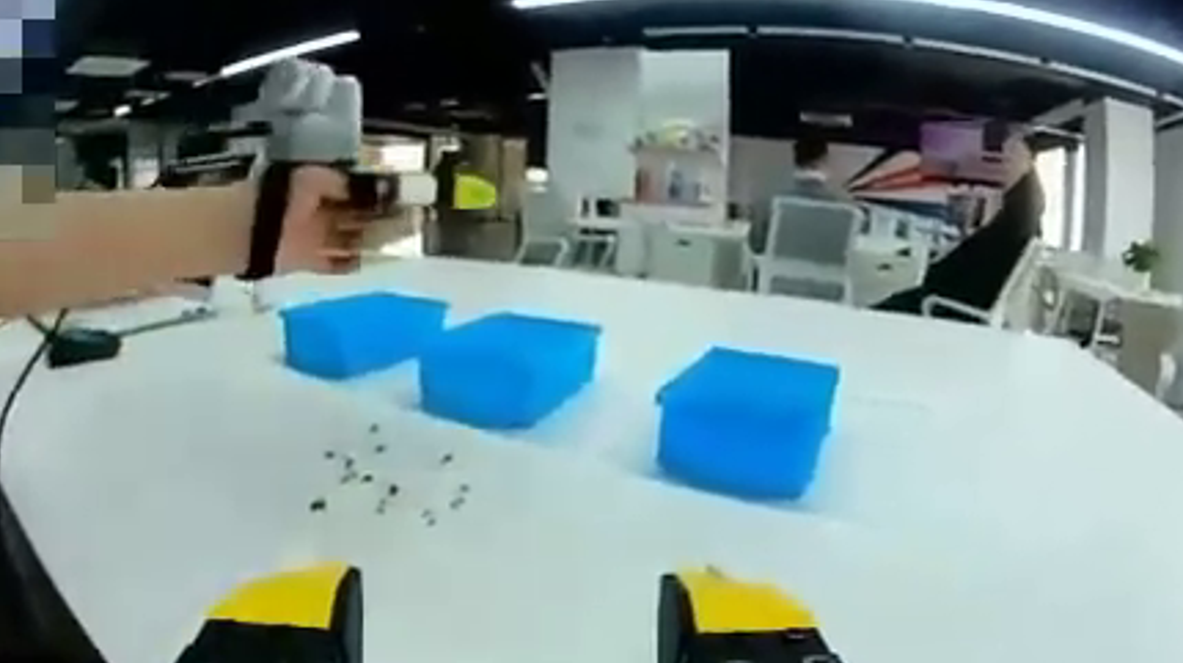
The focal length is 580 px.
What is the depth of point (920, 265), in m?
2.58
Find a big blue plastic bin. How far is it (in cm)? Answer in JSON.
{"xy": [370, 331], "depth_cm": 57.7}
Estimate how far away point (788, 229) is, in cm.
248.8
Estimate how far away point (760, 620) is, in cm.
8.1
